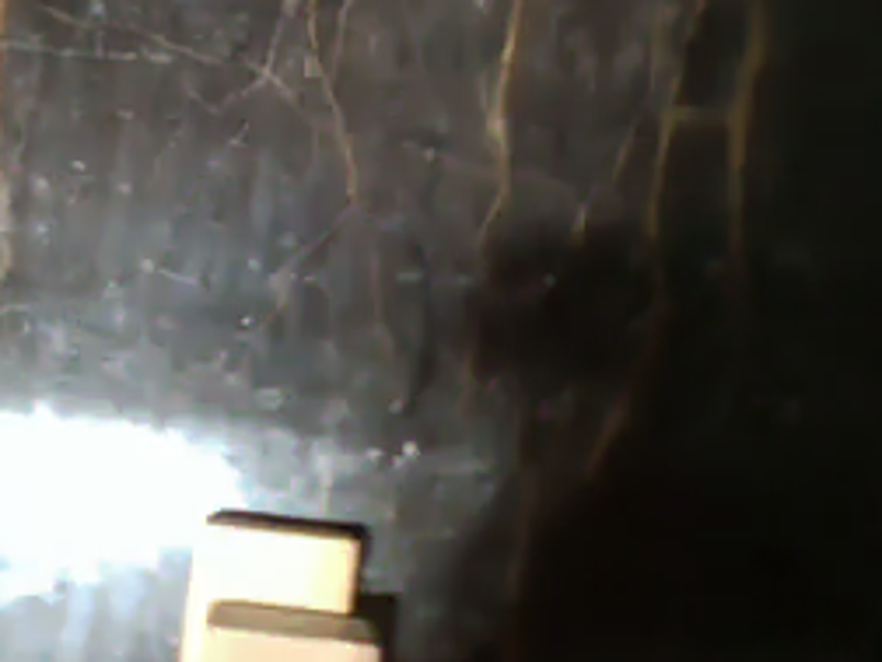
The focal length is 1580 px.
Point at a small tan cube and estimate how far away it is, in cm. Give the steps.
Position in the image: (267, 558)
Endpoints: (190, 592), (333, 612)
Size in pixels = √((333 - 190)² + (612 - 592)²) = 144 px
Physical size ≈ 3.1 cm
Depth = focal length · physical size / size in pixels = 1580 · 3.1 / 144 = 34.0 cm
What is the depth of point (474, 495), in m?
0.335
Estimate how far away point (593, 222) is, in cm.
33.0
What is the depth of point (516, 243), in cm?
33.1
